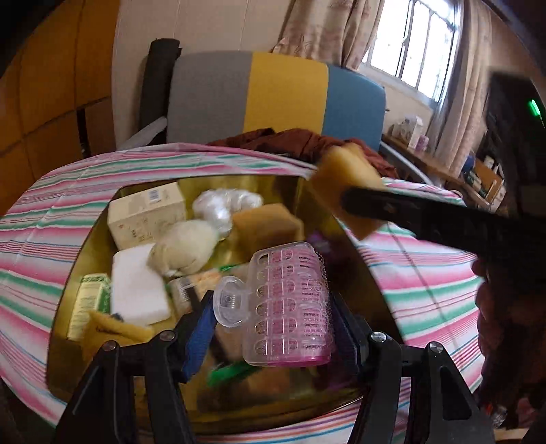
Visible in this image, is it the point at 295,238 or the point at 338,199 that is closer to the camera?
the point at 338,199

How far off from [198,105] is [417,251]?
1.001 m

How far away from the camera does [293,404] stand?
127 millimetres

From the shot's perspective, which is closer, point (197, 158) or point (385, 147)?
point (197, 158)

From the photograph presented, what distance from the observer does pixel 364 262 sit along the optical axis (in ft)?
0.589

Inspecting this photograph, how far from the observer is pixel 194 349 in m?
0.072

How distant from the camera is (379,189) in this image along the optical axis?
114mm

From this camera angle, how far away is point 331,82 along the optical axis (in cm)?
79.4

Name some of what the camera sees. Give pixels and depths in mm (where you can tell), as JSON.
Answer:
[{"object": "white block", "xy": [137, 287], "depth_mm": 165}, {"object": "cream carton", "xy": [147, 212], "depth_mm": 204}, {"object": "clip", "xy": [285, 304], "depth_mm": 100}, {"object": "open gold-lined box", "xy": [307, 191]}, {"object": "fluffy ball", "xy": [184, 246], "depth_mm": 177}]

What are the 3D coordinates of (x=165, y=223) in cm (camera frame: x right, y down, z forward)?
(-12.7, -1.8, 22.7)

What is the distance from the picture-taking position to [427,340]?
0.172 meters

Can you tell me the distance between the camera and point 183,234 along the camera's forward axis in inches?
7.23

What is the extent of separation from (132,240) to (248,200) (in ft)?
0.510

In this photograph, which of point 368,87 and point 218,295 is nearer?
point 218,295

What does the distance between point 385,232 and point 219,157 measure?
372mm

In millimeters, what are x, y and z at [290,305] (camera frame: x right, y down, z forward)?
(9, 33, 99)

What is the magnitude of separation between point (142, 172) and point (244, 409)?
443 millimetres

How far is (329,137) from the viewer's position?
44.6 centimetres
